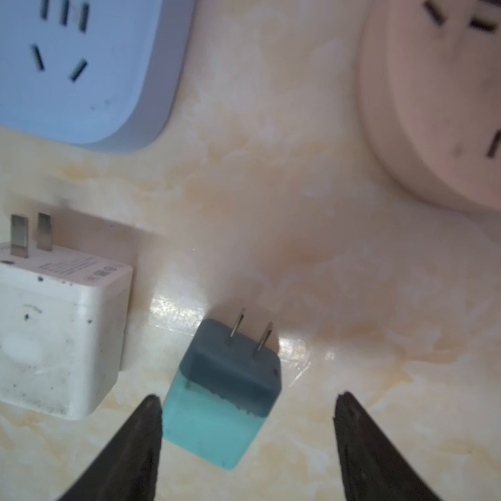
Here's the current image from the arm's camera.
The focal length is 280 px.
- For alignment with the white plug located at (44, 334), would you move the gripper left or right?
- Left.
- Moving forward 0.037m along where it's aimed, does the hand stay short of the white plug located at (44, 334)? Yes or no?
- No.
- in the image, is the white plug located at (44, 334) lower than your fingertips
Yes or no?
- No.
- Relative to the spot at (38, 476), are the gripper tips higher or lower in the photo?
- Higher.
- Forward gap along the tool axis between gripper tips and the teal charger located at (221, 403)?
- Approximately 12mm.
